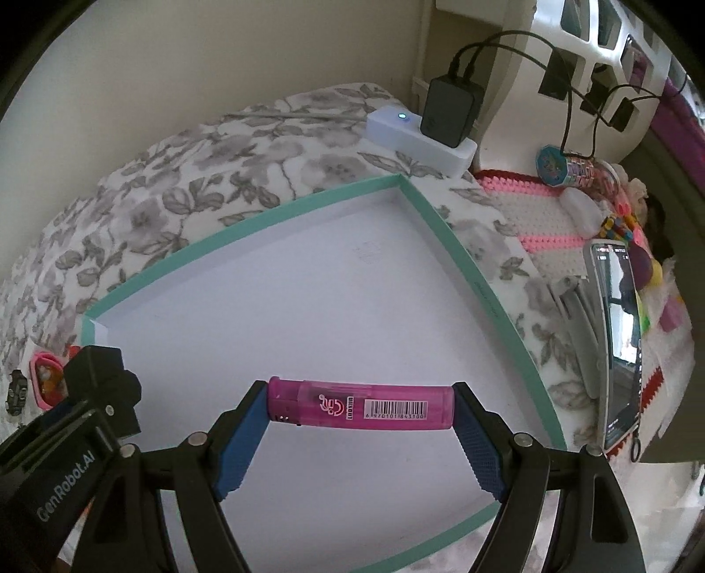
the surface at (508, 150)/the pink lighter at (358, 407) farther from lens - The surface at (508, 150)
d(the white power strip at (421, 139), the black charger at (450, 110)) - 4.7 centimeters
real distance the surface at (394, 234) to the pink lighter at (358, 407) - 13.8 centimeters
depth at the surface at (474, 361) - 16.3 centimeters
